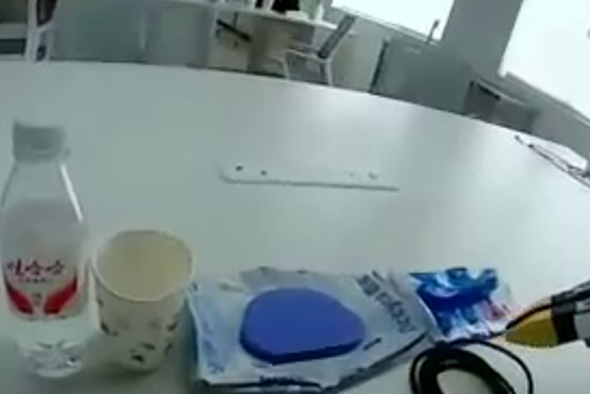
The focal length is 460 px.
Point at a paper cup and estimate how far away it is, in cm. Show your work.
Pixel: (145, 267)
Edge pixels: (142, 230), (142, 371)
Apparent span = 371 − 230 = 141 px
Real span ≈ 9.6 cm
Distance = focal length × real span / apparent span = 460 × 9.6 / 141 = 31.3 cm
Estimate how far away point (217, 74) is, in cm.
104.8
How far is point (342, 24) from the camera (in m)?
2.821
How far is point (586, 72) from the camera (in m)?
2.155
